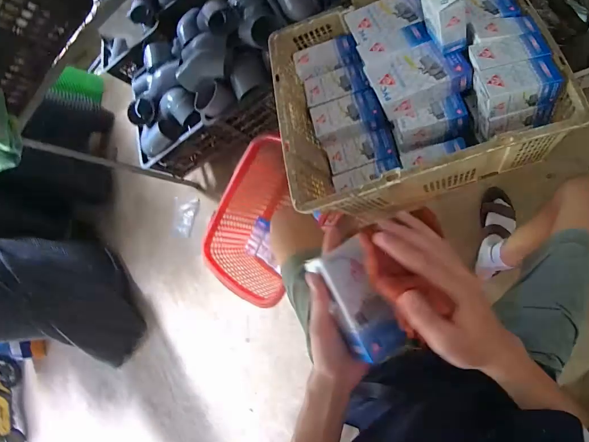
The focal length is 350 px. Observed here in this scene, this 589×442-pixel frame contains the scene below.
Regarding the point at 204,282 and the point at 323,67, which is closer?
the point at 323,67

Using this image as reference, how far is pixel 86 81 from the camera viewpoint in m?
1.442

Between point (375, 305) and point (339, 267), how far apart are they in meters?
0.057

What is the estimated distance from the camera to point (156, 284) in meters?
1.411

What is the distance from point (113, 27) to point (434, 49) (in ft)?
2.163

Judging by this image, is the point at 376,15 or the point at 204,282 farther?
the point at 204,282

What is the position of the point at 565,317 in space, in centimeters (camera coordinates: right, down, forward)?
(40.7, 14.6, 39.6)

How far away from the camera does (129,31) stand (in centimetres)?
61.7

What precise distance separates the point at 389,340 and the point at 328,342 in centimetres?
6.3

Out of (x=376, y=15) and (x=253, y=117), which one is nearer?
(x=376, y=15)

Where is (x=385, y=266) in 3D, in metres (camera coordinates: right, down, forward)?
(0.073, 0.036, 0.271)

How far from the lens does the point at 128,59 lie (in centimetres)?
124.1

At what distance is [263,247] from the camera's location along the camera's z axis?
115.5 centimetres

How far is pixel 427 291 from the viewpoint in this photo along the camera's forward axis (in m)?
0.258

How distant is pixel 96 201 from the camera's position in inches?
61.35

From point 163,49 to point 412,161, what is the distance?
0.962 meters

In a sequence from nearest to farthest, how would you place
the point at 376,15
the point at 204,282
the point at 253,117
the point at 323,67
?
1. the point at 376,15
2. the point at 323,67
3. the point at 253,117
4. the point at 204,282

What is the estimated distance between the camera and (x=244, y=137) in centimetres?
107.0

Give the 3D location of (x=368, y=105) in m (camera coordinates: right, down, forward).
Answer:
(0.135, -0.219, 0.622)

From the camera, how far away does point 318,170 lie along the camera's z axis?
2.083 feet

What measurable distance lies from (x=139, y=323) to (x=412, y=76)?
1485 millimetres

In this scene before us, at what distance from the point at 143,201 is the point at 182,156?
1.462 ft

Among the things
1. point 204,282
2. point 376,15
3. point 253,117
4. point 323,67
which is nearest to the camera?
point 376,15
